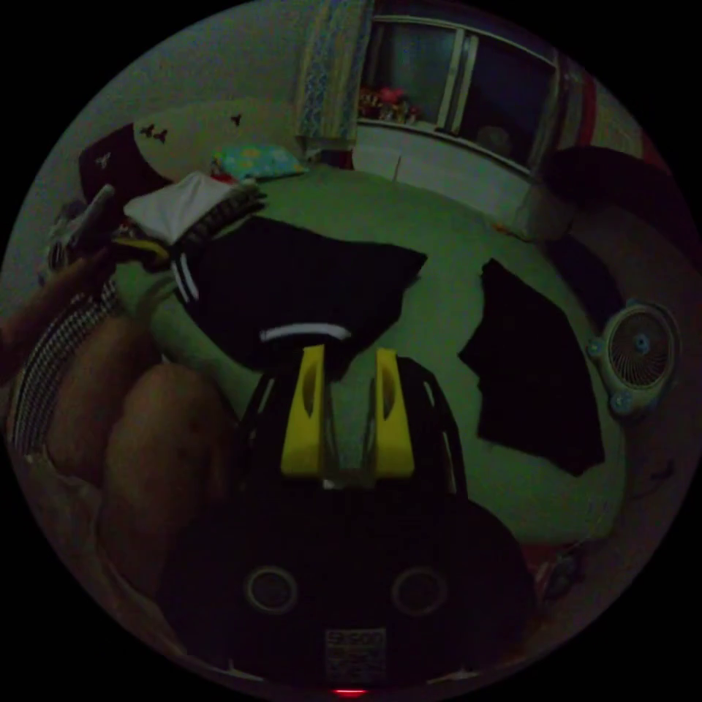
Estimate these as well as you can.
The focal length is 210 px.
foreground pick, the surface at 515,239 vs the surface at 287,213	the surface at 287,213
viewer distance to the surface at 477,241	27.5 in
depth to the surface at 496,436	9.9 in
